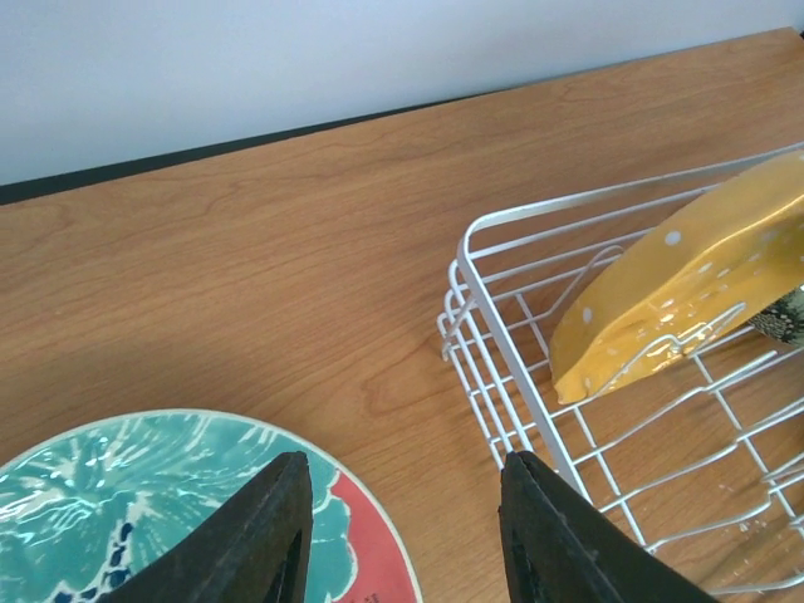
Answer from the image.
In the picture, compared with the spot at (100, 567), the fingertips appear higher.
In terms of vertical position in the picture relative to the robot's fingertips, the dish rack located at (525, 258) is further up.
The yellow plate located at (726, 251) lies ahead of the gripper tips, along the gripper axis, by 0.113 meters.
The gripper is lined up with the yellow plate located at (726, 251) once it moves 0.127 meters right and 0.009 meters up.
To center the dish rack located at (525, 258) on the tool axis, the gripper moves 0.091 meters right and 0.053 meters down.
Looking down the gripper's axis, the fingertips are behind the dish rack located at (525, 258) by 0.279 meters.
